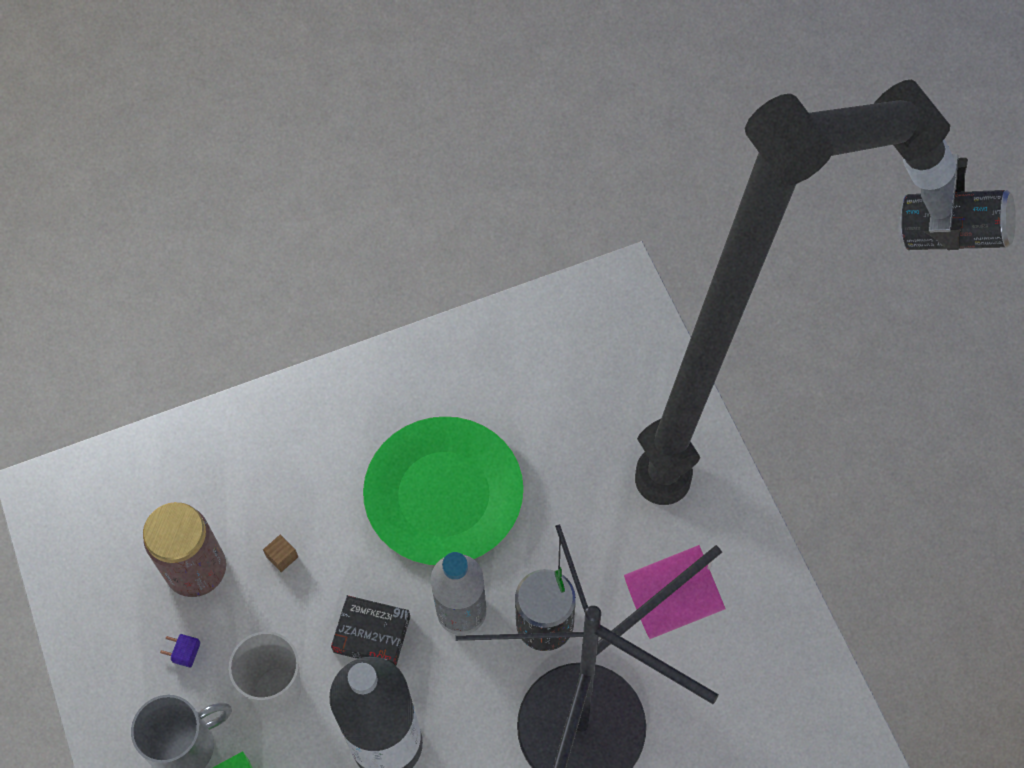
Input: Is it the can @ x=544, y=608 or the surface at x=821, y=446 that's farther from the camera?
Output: the surface at x=821, y=446
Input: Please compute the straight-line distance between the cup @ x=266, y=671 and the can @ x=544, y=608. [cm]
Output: 37 centimeters
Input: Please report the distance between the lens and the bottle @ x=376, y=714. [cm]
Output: 170 centimeters
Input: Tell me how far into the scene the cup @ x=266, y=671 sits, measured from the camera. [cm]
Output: 198 centimeters
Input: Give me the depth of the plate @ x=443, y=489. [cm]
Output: 209 centimeters
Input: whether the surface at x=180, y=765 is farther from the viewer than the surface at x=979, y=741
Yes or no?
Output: no
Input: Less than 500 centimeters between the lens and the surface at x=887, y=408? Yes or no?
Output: yes
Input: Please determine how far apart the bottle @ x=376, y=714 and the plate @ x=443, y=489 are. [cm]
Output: 45 centimeters
